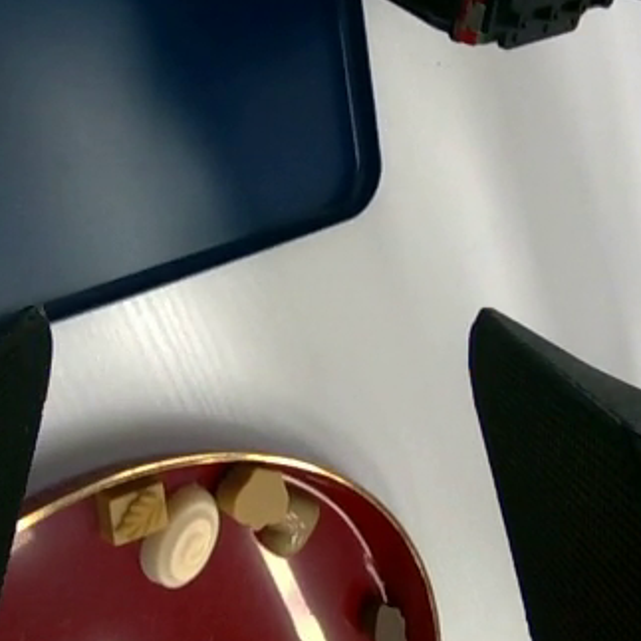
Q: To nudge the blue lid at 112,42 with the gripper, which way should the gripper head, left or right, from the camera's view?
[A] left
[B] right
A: [A] left
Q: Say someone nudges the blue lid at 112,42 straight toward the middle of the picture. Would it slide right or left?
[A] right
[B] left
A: [A] right
